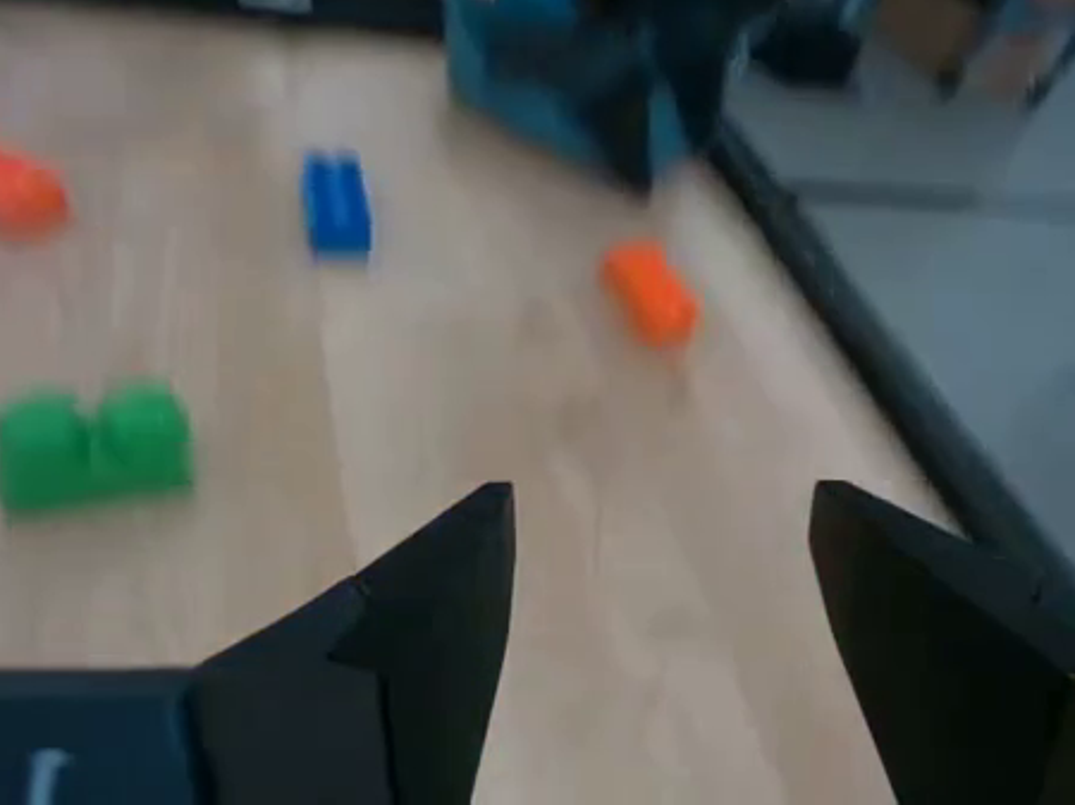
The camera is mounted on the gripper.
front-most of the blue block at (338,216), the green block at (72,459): green block
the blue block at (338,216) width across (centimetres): 3.2
